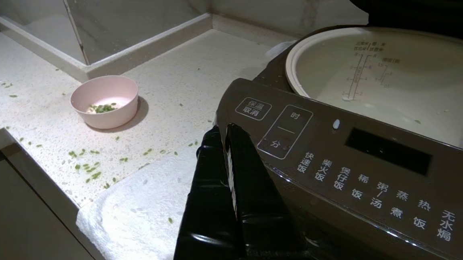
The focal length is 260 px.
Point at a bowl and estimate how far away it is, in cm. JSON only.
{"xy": [110, 90], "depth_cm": 50.7}
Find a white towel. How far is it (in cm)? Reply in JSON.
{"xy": [126, 226], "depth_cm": 32.4}
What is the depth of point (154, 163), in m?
0.396
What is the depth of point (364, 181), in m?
0.137
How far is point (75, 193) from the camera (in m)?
0.367
